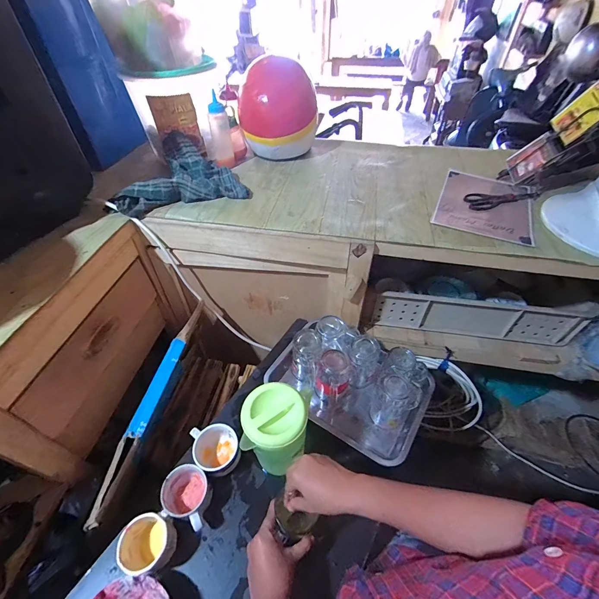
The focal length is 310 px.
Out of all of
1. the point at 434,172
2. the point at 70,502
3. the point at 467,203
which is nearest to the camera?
the point at 70,502

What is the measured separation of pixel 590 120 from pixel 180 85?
95.5 centimetres

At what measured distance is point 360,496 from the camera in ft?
1.380

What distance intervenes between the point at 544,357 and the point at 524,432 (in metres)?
0.521

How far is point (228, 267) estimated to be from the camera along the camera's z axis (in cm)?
82.0

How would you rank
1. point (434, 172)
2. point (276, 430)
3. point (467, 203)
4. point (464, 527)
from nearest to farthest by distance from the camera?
point (464, 527)
point (276, 430)
point (467, 203)
point (434, 172)

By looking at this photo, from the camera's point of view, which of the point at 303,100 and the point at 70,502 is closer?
the point at 70,502

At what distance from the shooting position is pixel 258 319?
3.156 feet

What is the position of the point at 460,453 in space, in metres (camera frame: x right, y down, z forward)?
(0.745, 0.713, 1.428)

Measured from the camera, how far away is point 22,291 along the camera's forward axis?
58.9 cm

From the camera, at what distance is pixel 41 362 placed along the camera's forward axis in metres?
0.570

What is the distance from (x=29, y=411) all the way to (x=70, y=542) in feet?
0.776

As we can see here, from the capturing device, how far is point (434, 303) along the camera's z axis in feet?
2.740

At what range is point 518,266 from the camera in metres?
0.661

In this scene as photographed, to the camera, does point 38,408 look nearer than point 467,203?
Yes

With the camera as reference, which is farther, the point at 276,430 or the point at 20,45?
the point at 20,45

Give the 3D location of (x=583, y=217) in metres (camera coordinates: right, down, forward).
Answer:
(0.617, -0.177, 0.669)

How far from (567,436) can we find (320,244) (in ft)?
4.355

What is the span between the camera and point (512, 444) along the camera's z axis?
4.188 feet

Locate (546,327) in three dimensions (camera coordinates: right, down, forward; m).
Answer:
(0.686, 0.077, 0.857)

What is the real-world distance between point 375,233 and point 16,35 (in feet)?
2.498

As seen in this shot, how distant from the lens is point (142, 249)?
0.800 m

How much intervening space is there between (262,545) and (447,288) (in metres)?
0.814
